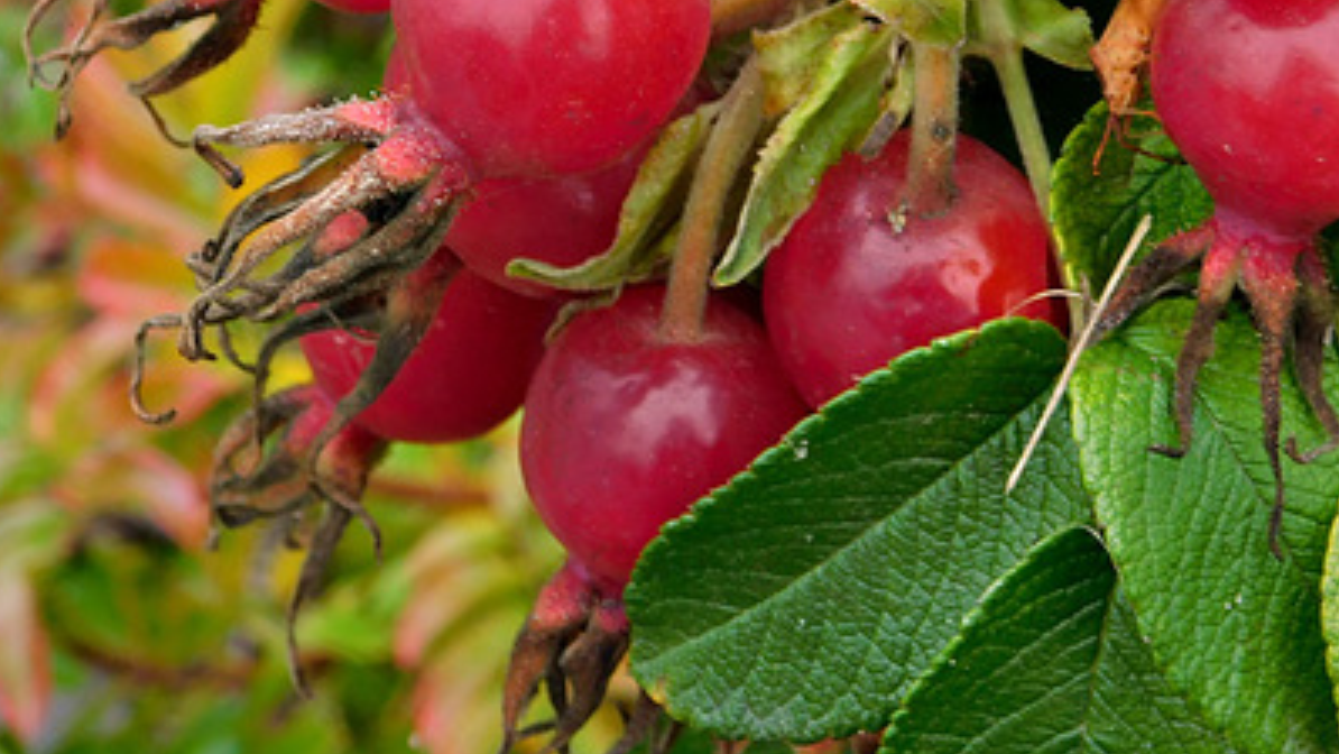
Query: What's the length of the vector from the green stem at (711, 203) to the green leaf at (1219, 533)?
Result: about 4.4 cm
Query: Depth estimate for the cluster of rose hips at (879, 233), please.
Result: about 22.7 cm
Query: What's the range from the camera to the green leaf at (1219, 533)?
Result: about 22.2 cm
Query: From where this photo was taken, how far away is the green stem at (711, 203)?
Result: about 23.3 cm
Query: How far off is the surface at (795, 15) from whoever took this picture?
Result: about 23.6 cm
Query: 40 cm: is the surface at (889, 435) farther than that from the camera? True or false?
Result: false
